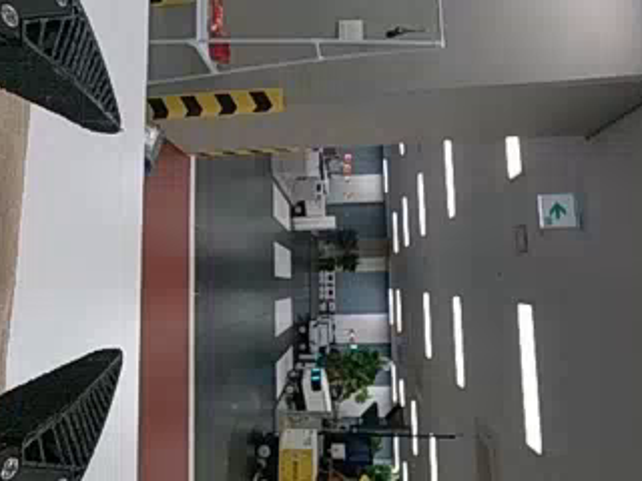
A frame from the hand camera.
- Estimate the camera's range to the point at <15, 159>.
- 0.36m
- Depth-wise, the point at <420, 55> or the point at <231, 261>: which comes first?
- the point at <420, 55>
- How far is the point at <273, 57> from where the picture was taken?
- 2.19m
- between the point at <169, 317> and the point at <249, 85> which is further from camera
- the point at <169, 317>
- does the point at <564, 109> sit further than 6.2m away from the lens
- nope
